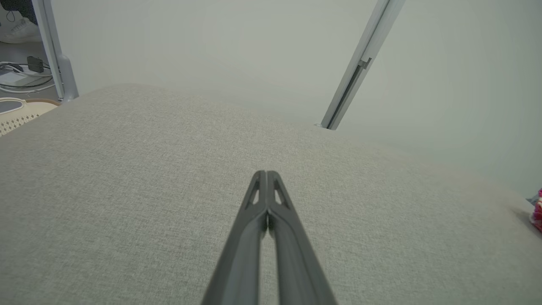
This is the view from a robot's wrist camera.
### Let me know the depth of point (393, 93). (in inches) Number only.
27

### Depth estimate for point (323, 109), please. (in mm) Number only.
760

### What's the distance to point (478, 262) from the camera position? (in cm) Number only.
25

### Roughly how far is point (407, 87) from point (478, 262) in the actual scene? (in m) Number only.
0.59

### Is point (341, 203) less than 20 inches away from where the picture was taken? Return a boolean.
True

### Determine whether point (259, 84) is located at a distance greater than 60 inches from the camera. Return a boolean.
False

